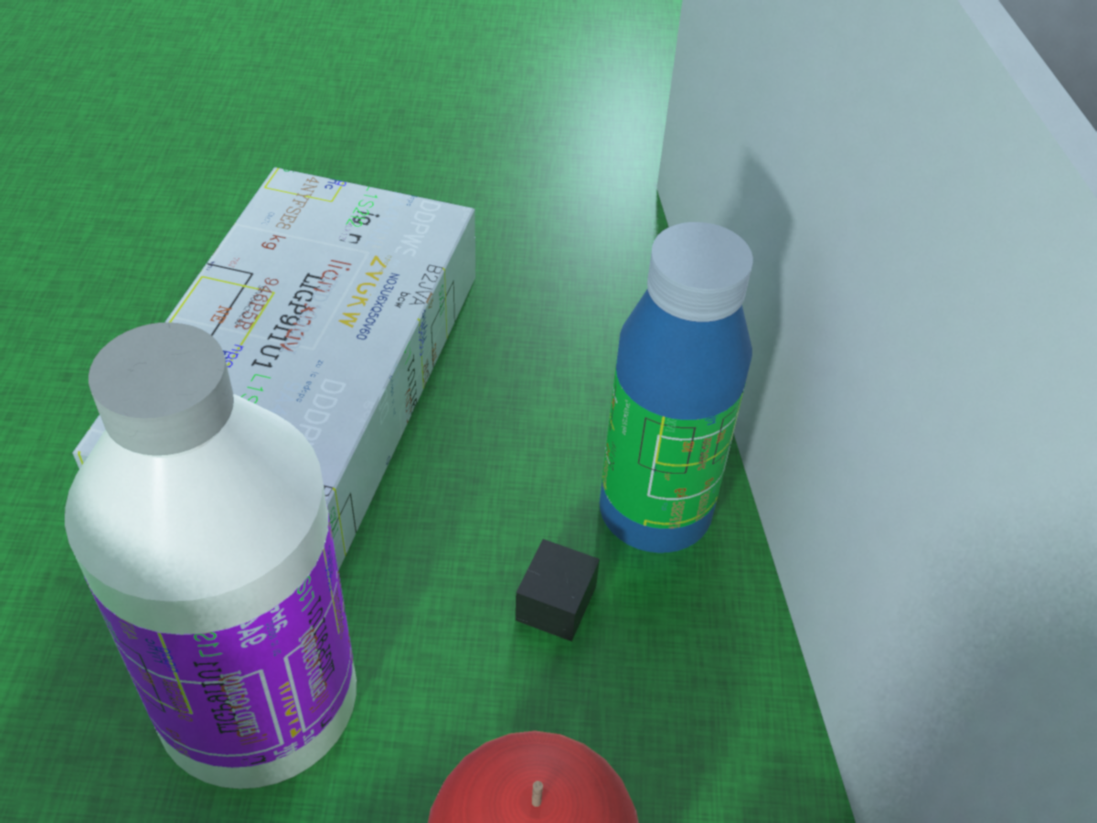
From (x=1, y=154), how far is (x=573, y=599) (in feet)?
1.22

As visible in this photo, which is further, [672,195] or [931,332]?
[672,195]

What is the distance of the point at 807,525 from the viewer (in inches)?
15.12

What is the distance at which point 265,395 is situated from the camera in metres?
0.41

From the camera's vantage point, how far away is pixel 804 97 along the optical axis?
0.36m

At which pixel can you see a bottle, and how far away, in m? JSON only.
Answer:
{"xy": [212, 561], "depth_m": 0.278}

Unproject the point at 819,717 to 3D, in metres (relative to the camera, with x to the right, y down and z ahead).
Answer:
(0.089, 0.101, 0.383)

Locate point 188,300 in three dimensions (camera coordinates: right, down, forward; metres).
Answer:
(-0.137, -0.042, 0.443)

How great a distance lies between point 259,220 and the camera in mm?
476

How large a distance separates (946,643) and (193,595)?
184 mm

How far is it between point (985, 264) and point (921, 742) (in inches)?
5.14

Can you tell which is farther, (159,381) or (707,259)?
(707,259)

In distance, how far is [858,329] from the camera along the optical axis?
32.9 centimetres

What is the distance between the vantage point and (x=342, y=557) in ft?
1.36

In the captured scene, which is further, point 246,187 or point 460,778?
point 246,187

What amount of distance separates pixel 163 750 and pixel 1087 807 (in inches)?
10.50

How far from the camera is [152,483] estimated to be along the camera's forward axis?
10.65 inches

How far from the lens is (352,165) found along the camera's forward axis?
0.57 metres
